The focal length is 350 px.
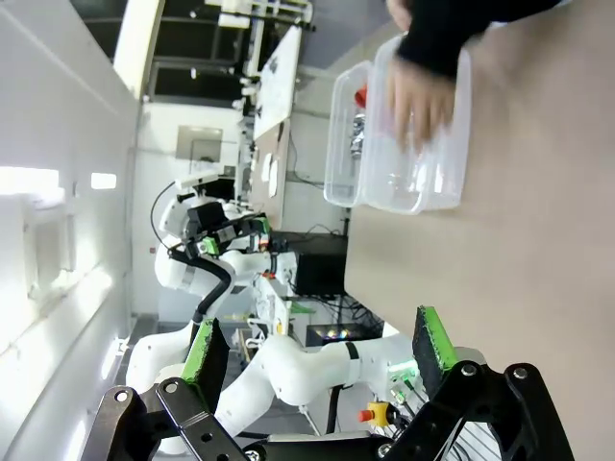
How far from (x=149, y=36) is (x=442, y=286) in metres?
5.32

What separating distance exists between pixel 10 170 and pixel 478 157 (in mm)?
2510

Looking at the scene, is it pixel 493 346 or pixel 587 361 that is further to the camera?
pixel 493 346

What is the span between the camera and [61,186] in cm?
247.3

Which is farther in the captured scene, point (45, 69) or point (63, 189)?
point (63, 189)

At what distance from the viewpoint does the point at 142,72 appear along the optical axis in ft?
13.89

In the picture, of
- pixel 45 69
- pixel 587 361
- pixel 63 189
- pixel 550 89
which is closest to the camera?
pixel 587 361

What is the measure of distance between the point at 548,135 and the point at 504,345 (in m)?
0.31

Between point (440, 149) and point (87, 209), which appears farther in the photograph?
point (87, 209)

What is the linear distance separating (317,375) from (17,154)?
237.7cm

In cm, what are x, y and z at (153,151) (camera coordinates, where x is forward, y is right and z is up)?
(470.8, -227.9, 127.6)

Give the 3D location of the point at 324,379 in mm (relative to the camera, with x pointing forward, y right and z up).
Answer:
(784, 39, -337)

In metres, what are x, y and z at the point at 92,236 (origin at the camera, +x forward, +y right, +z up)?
(3.286, -2.324, 0.011)

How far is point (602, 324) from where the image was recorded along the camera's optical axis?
0.29 meters

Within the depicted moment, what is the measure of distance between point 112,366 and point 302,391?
13.486 ft

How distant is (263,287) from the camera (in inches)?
89.58

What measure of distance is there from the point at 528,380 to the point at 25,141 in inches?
108.75

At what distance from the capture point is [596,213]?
31.4cm

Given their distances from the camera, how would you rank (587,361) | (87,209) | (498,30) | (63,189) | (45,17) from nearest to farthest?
1. (587,361)
2. (498,30)
3. (45,17)
4. (63,189)
5. (87,209)

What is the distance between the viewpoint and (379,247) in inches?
32.80

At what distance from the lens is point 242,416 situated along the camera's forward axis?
2.526 feet

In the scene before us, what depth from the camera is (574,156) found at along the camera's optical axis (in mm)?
344

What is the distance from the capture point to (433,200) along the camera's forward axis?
0.58 meters
